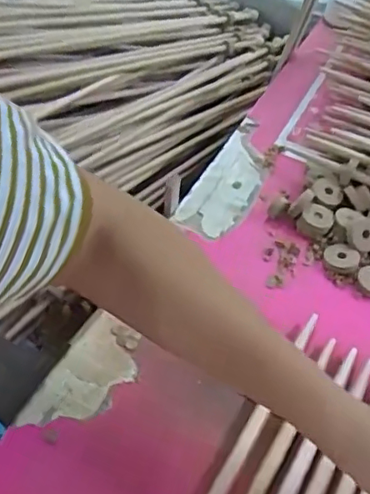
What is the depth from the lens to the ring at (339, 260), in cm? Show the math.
Edge pixels: (322, 258), (361, 258)
Real size across the line of sight ≈ 4.0 cm
Apparent size = 361 − 322 = 39 px
Focal length ≈ 570 px
Distance = focal length × real size / apparent size = 570 × 4.0 / 39 = 58.5 cm
